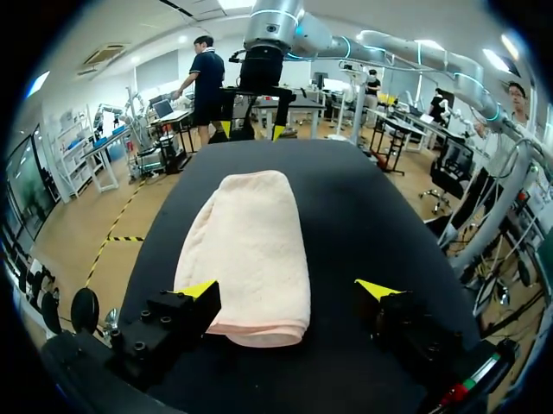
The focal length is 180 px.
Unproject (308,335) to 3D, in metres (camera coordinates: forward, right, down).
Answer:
(0.210, 0.034, 0.168)

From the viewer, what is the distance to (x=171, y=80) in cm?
262.4

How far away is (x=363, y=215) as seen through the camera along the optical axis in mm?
395

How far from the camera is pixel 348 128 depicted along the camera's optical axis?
3.27 metres

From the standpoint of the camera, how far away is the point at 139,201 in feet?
4.92

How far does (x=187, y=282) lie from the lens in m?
0.24

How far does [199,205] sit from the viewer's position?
1.334 ft

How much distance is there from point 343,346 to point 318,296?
89 mm

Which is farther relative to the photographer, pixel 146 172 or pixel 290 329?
pixel 146 172

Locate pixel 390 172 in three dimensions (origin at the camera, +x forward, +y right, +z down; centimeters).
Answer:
(209.7, 140.8, -55.3)

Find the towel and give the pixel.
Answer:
(251, 250)

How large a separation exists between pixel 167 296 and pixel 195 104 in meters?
2.00

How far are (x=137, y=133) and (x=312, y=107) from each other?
2204 millimetres

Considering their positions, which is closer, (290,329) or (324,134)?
(290,329)

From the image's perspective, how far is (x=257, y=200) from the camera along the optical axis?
0.38 m

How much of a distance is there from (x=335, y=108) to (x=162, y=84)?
392.7 cm

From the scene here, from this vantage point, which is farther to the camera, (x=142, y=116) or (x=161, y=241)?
(x=142, y=116)

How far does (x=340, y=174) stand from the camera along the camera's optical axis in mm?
528
